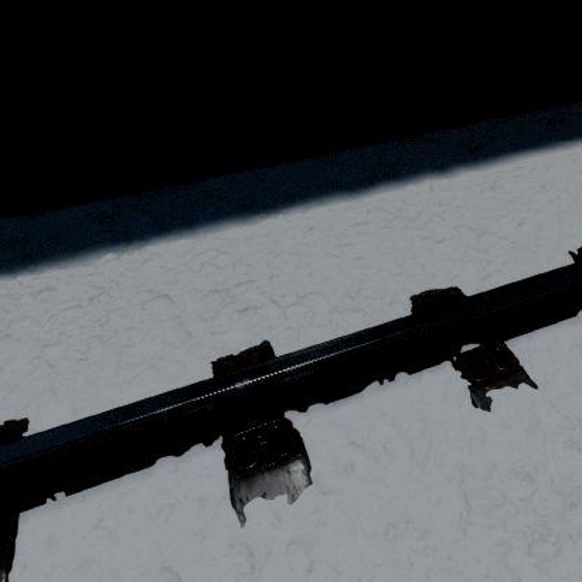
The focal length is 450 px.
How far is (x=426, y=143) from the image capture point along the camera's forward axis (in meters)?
3.04

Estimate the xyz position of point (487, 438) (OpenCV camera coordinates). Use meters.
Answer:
(0.64, 0.46, 1.50)

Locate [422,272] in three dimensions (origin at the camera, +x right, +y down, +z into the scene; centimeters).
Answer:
(60, -9, 201)

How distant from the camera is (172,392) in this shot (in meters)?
1.51

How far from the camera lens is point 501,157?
2.84 m

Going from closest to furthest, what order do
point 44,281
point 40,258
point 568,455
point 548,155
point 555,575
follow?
point 555,575, point 568,455, point 44,281, point 40,258, point 548,155

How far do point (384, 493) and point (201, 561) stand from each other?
1.77 feet

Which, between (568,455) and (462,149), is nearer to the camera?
(568,455)

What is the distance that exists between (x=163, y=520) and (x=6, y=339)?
1077 millimetres

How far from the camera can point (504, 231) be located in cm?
220

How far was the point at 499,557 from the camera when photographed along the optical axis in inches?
51.7

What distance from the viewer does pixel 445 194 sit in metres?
2.53

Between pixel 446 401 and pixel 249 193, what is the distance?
5.63 feet

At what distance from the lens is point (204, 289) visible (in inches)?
83.6

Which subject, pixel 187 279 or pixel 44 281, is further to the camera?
pixel 44 281

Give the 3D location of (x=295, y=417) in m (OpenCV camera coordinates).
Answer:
(0.02, 0.41, 1.60)

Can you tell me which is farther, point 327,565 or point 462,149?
point 462,149

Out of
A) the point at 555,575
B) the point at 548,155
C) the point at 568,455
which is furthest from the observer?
the point at 548,155

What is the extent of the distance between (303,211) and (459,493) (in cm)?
165

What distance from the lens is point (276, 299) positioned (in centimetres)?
202

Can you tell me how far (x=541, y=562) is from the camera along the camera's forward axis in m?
1.30

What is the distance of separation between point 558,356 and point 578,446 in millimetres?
340

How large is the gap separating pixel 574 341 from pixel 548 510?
66 centimetres
